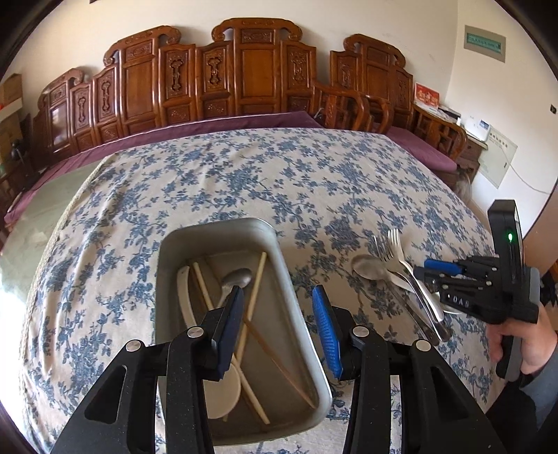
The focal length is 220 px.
sensor-to-surface at [241, 264] distance	25.4 centimetres
distance camera to the surface at [207, 334]	7.9 centimetres
viewer distance to the surface at [225, 311]	9.9 centimetres
